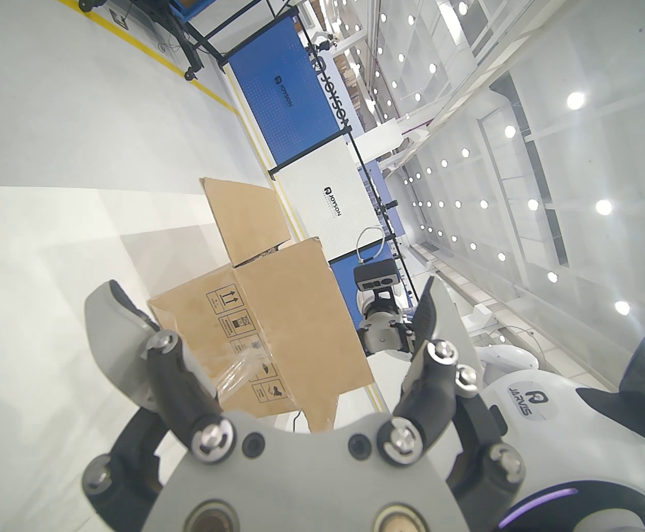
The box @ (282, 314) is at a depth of 1 foot.
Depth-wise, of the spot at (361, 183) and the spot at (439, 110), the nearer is the spot at (361, 183).
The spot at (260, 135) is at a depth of 10 feet.
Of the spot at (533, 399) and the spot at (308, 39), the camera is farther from the spot at (308, 39).
